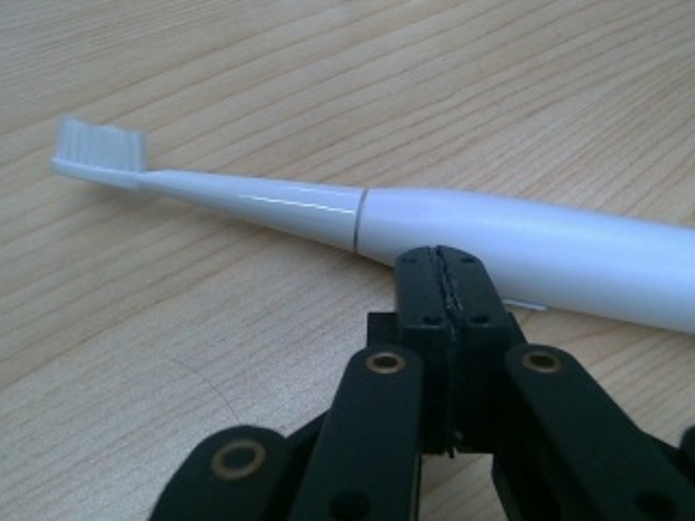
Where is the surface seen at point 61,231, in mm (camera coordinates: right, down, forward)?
(-76, -8, 132)

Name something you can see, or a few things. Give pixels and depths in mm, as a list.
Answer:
- toothbrush [576, 261]: 104 mm

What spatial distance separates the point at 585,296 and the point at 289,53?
12.0 centimetres

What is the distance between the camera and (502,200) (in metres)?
0.096

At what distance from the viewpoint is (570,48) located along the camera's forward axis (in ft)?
0.515

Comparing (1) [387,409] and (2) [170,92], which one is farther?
(2) [170,92]

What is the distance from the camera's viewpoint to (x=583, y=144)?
140 mm

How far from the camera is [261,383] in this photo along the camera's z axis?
11.3cm

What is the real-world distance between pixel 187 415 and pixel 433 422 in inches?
2.45

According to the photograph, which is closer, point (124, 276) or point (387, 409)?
point (387, 409)

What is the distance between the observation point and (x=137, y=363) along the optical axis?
0.116m

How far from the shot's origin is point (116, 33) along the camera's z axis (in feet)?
0.537

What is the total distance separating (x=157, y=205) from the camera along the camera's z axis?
0.134 m

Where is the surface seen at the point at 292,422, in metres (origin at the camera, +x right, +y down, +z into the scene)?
(-0.012, 0.037, 0.109)

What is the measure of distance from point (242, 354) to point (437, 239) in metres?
0.055

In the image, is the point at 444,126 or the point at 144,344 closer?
the point at 144,344

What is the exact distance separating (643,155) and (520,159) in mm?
39

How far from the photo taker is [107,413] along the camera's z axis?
11.1 centimetres
